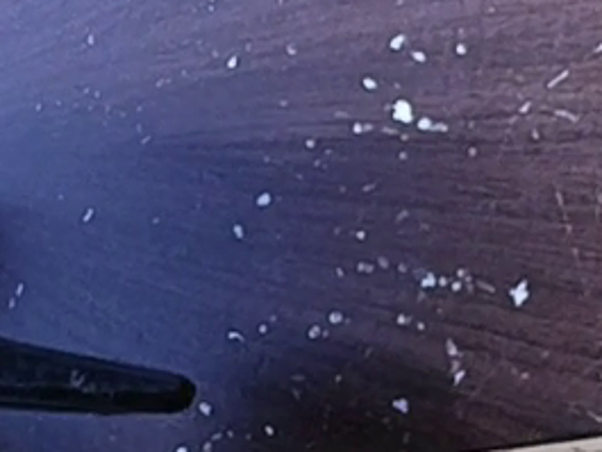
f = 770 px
Measured from the camera, the farther of the spot at [285, 346] and the spot at [116, 278] is the spot at [116, 278].
In this image, the depth of the spot at [471, 425] is roughly 11.9 centimeters.
The camera is separated from the spot at [480, 241] by 12.5 centimeters.
The spot at [185, 310] is at a depth of 18.2 centimeters.
